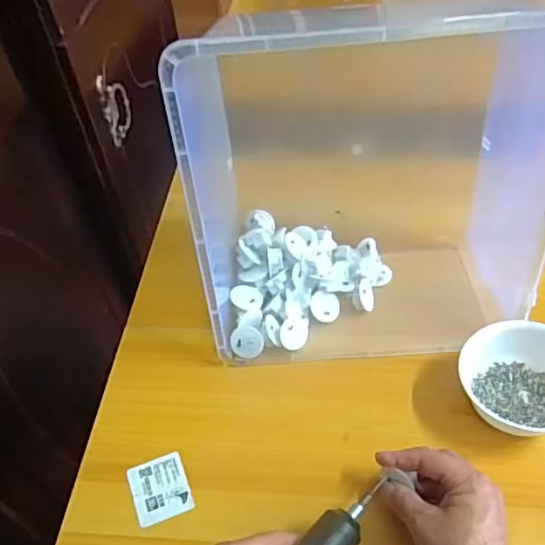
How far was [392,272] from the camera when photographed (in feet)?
2.11

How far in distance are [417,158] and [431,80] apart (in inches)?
2.94

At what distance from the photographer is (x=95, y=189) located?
77.6 centimetres

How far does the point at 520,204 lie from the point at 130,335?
40.1 cm

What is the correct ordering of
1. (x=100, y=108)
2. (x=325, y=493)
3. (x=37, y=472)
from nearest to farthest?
(x=325, y=493)
(x=37, y=472)
(x=100, y=108)

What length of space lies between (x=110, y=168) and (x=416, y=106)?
40.3 centimetres

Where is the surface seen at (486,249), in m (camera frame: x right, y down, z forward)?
(0.221, -0.021, 0.606)

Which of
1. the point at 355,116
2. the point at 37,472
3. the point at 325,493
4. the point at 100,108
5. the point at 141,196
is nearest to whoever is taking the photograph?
the point at 325,493

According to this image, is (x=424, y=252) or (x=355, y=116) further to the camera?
(x=424, y=252)

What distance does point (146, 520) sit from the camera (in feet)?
1.59

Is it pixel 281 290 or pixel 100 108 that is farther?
pixel 100 108

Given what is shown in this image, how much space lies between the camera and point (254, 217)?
633 mm

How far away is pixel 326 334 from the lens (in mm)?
596

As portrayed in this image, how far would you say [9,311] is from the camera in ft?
2.13

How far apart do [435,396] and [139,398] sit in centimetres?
28.9

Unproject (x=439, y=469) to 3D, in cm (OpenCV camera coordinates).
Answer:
(12.9, 15.2, 42.7)

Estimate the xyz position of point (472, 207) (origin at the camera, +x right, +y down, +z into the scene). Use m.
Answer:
(0.213, -0.065, 0.633)

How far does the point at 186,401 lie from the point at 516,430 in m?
0.31

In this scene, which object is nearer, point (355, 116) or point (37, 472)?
point (355, 116)

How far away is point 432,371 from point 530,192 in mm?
183

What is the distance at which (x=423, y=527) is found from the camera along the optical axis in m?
0.40

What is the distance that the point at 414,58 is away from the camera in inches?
22.26

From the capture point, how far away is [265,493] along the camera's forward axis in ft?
1.62
